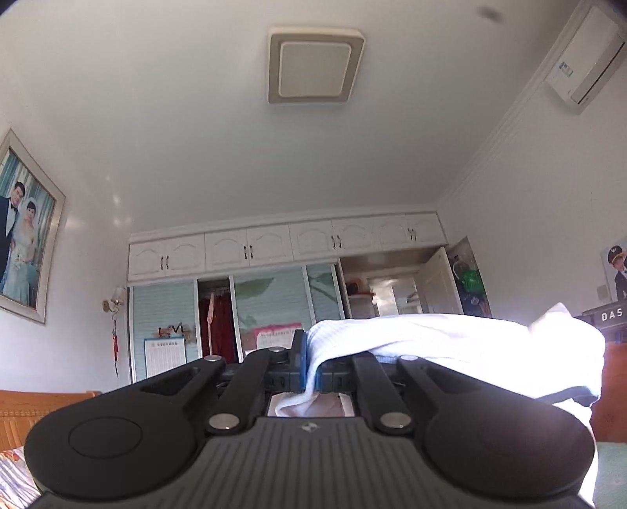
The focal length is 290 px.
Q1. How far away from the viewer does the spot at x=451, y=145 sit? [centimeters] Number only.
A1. 213.9

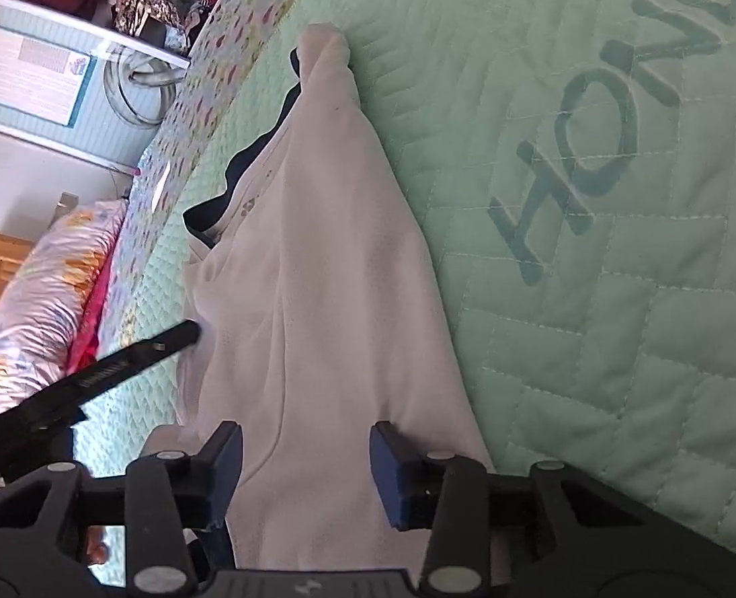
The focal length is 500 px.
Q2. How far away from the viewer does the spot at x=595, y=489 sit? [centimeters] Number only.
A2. 7.8

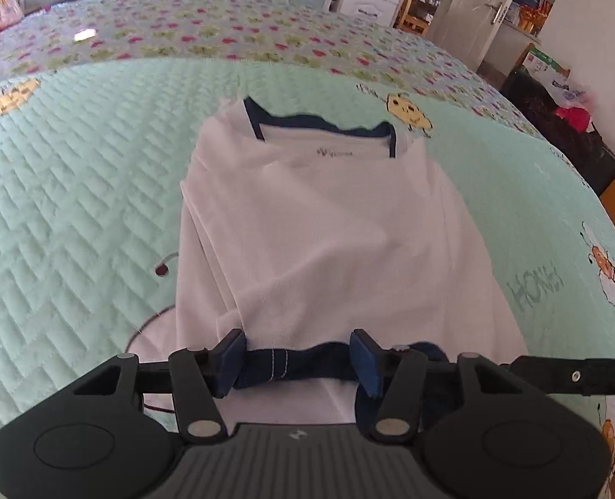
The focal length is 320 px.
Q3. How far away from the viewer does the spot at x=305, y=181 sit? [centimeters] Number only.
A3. 21.7

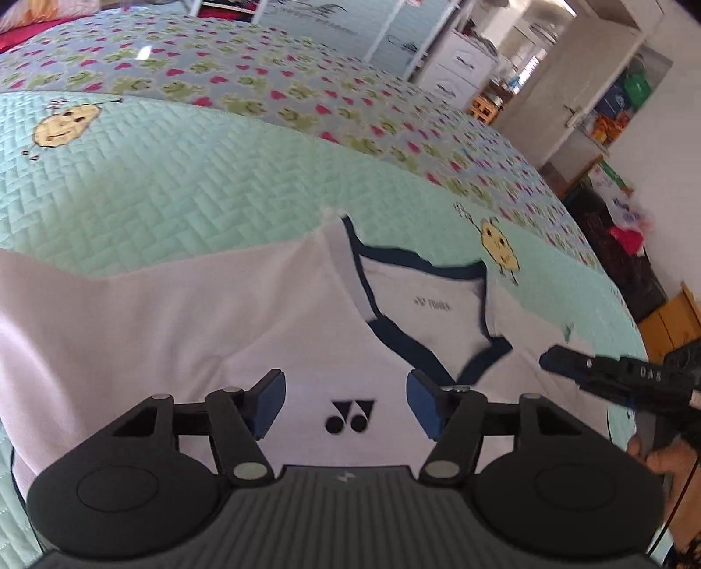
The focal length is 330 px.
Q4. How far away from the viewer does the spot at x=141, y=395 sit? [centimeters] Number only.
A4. 13.4

